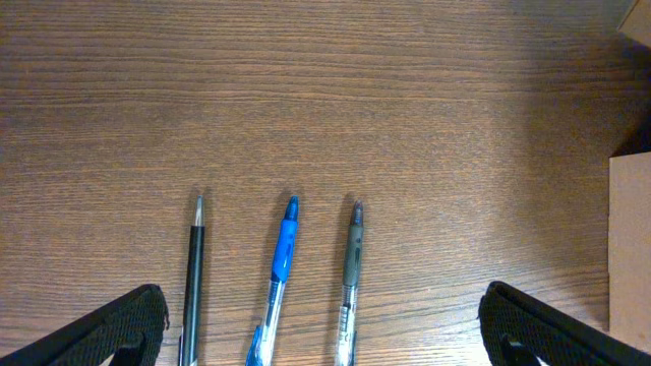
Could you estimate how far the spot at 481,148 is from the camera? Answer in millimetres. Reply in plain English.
246 millimeters from the camera.
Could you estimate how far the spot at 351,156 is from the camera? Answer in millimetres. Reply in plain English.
237 millimeters from the camera.
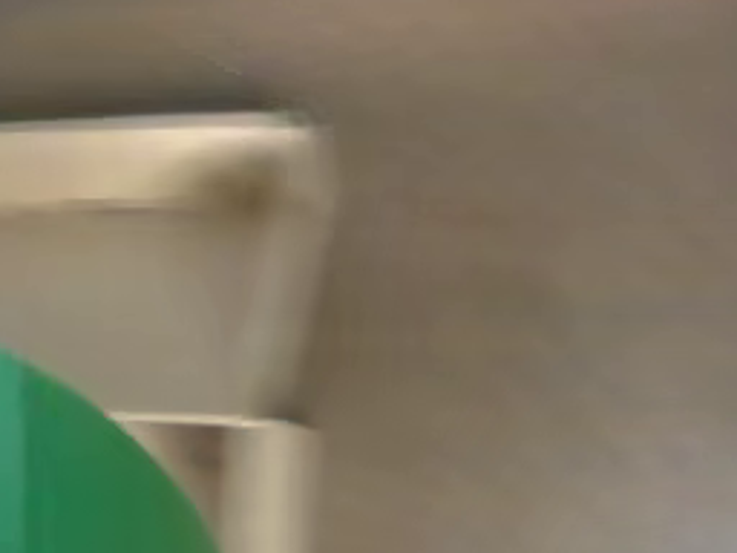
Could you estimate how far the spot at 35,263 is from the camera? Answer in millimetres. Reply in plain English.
390 millimeters from the camera.
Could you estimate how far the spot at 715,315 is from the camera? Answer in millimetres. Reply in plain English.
400 millimeters from the camera.
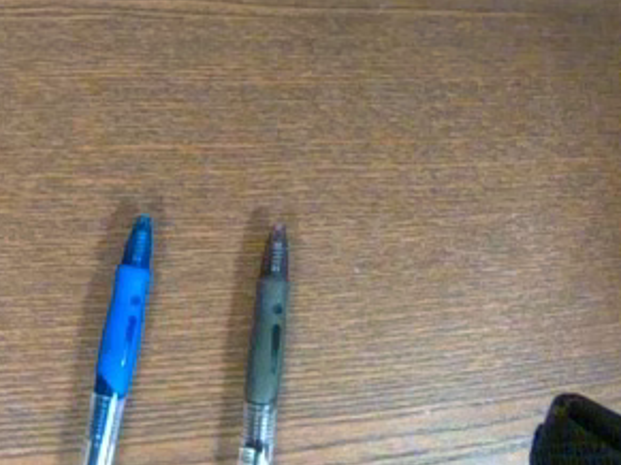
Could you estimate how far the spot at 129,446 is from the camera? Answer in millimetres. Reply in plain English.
223 millimeters from the camera.
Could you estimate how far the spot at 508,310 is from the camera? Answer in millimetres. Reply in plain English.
254 millimeters from the camera.
